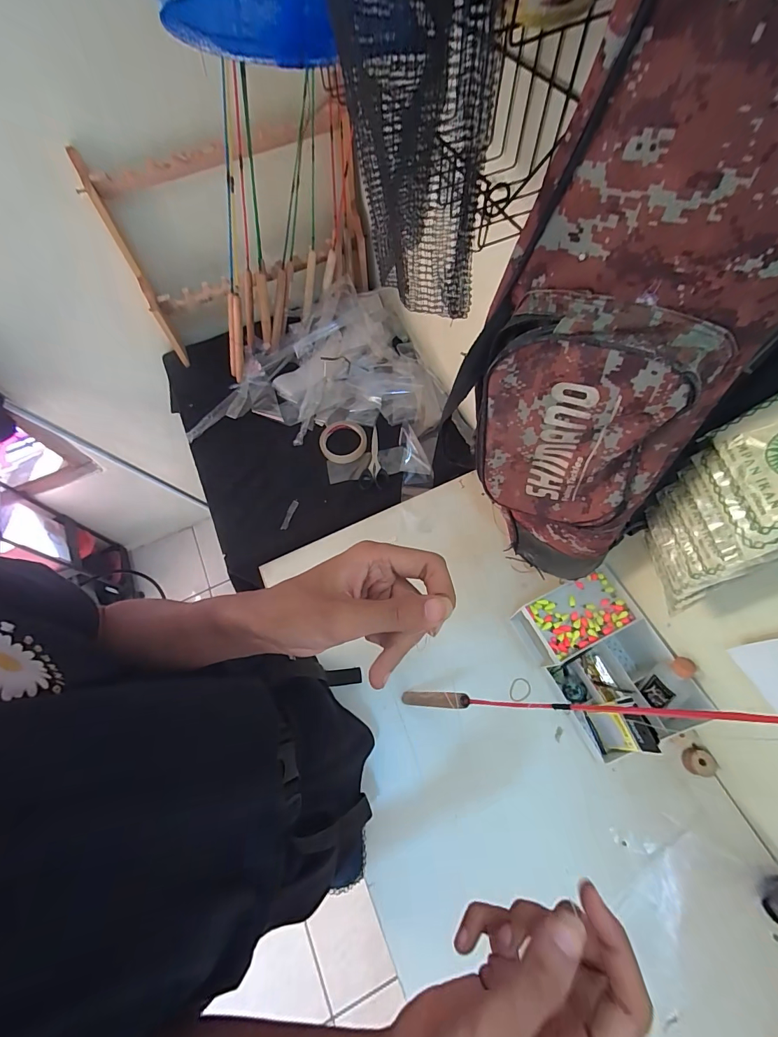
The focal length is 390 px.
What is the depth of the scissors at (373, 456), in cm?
79.5
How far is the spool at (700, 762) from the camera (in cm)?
55.0
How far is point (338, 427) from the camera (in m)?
0.800
